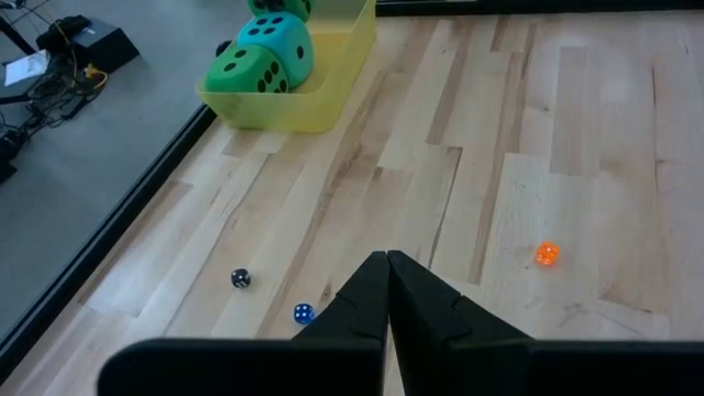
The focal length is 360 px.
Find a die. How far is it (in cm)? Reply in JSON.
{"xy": [245, 70], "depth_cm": 43.1}
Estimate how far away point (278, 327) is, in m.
0.32
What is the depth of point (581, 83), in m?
0.41
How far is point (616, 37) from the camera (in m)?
0.45
